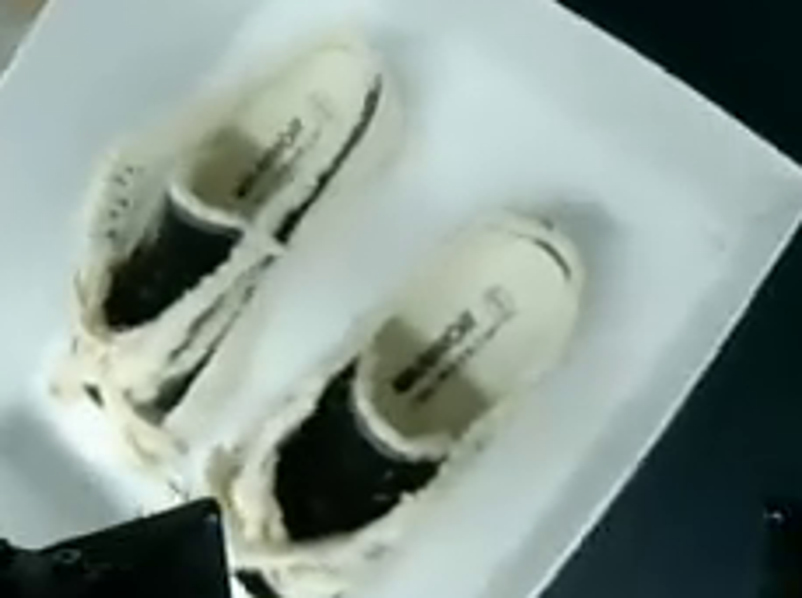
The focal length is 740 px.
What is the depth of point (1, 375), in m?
0.359
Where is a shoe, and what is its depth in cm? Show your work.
Location: (334, 480)
Edges: (333, 364), (441, 483)
Size in pixels = sqrt((441 - 333)**2 + (483 - 364)**2) = 161 px
Real size ~ 6.7 cm
Distance = focal length * real size / size in pixels = 740 * 6.7 / 161 = 30.8 cm
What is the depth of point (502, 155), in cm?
36.9
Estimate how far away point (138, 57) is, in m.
0.325
